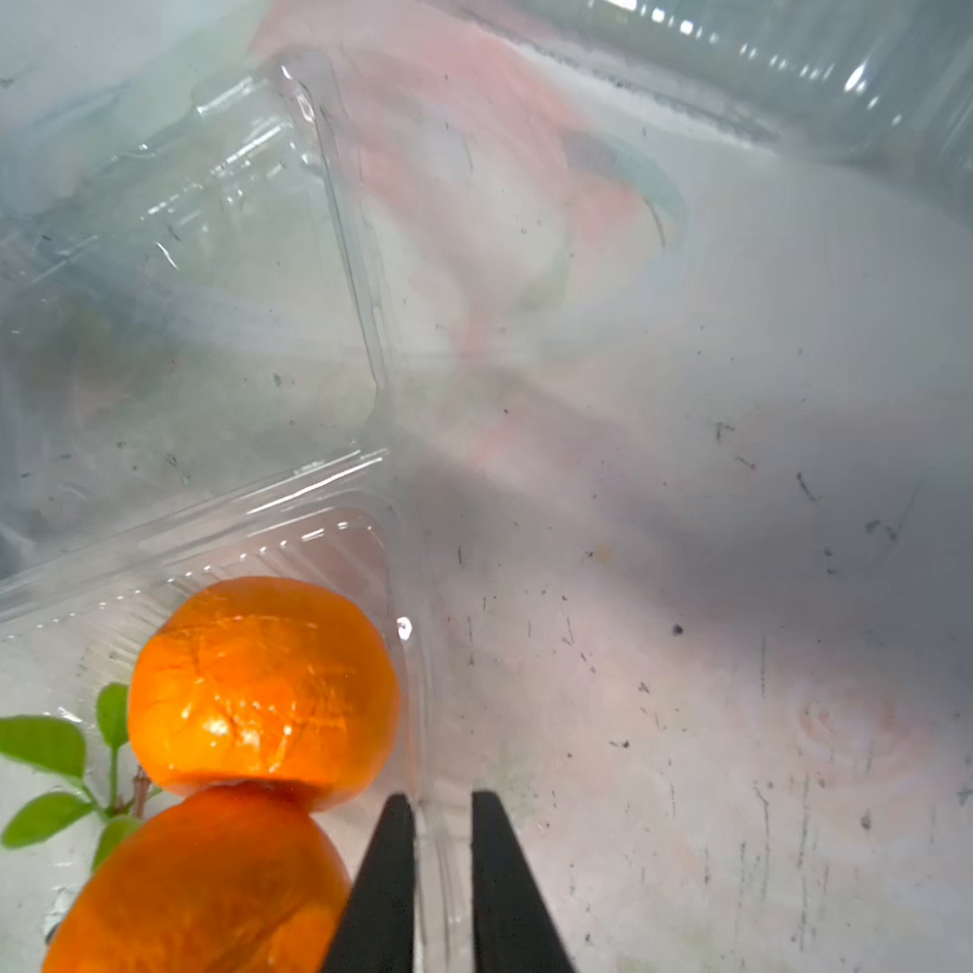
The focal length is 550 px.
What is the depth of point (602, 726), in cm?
17.8
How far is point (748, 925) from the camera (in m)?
0.167
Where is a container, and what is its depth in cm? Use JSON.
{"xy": [235, 443], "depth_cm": 20.3}
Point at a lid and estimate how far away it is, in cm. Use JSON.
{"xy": [170, 359], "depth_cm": 21.0}
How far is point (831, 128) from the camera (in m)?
0.191
